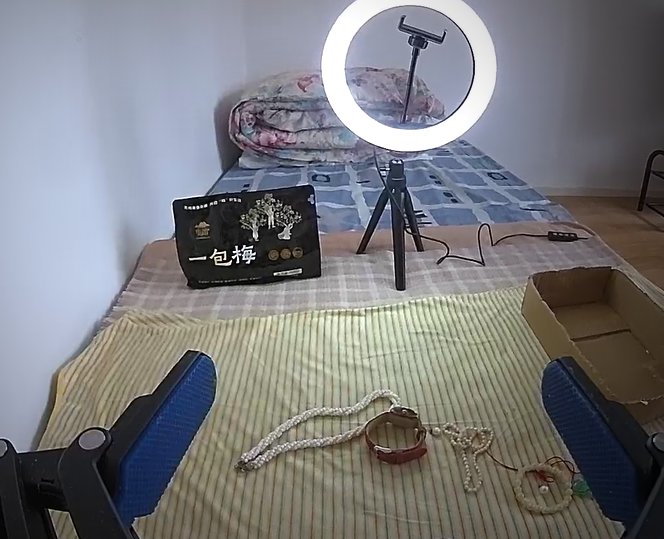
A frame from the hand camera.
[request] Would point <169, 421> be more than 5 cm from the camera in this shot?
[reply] yep
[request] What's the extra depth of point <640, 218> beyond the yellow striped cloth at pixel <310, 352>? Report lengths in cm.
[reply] about 109 cm
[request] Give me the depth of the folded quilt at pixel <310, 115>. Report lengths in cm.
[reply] about 125 cm
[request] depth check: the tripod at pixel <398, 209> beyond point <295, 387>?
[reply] yep
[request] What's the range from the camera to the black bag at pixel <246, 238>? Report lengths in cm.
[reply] about 62 cm
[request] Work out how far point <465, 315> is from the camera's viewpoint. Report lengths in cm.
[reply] about 54 cm
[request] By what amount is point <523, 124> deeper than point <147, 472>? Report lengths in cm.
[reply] about 164 cm
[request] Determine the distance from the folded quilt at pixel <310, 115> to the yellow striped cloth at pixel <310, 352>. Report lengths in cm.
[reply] about 97 cm
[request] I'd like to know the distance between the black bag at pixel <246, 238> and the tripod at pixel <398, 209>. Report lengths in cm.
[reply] about 25 cm
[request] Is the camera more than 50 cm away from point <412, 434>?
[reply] nope
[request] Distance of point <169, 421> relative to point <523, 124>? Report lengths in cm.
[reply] about 206 cm
